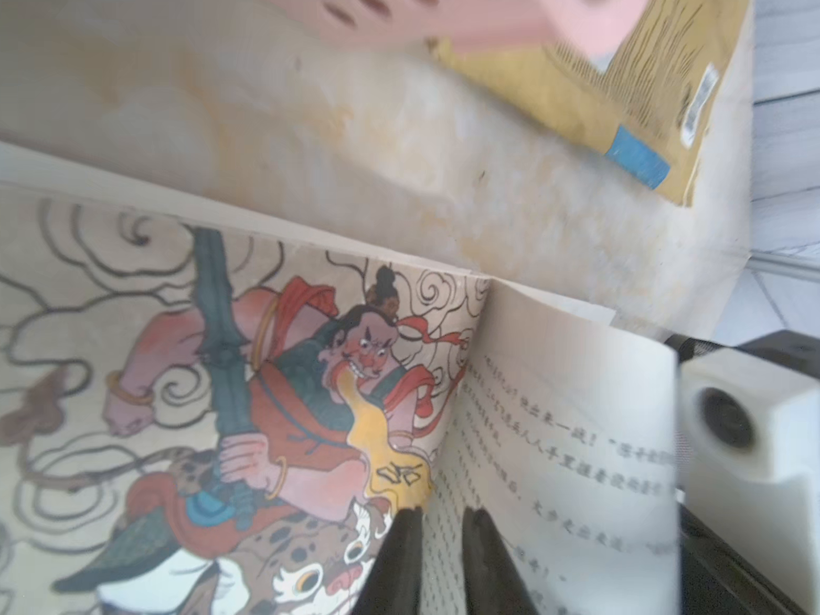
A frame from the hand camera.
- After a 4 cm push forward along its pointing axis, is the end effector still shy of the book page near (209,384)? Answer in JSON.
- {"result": false}
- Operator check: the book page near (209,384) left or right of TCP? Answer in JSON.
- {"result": "left"}
